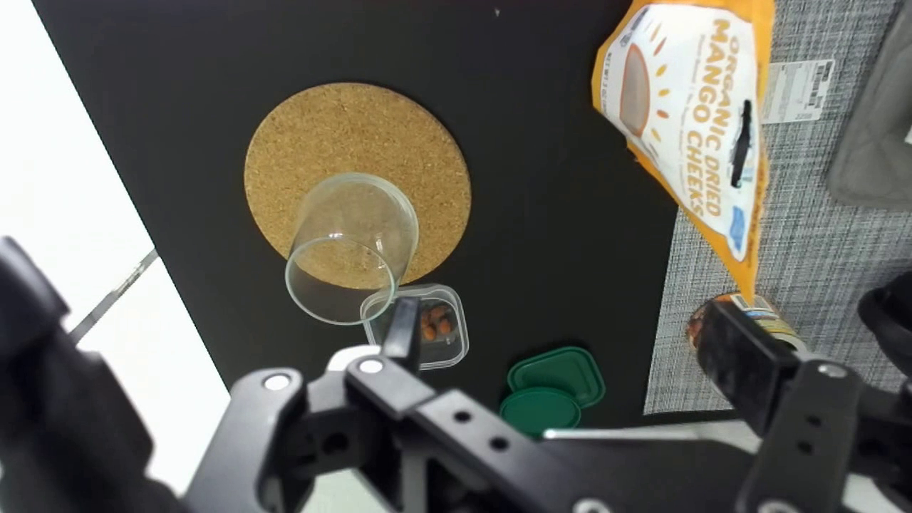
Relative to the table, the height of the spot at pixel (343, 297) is 0.03 m.
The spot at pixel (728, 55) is 0.13 m above the table.
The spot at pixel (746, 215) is 0.16 m above the table.
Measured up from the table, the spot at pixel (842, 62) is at 0.00 m.
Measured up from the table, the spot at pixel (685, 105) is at 0.11 m.
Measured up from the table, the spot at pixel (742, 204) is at 0.16 m.
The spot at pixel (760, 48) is 0.15 m above the table.
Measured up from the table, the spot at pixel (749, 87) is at 0.15 m.
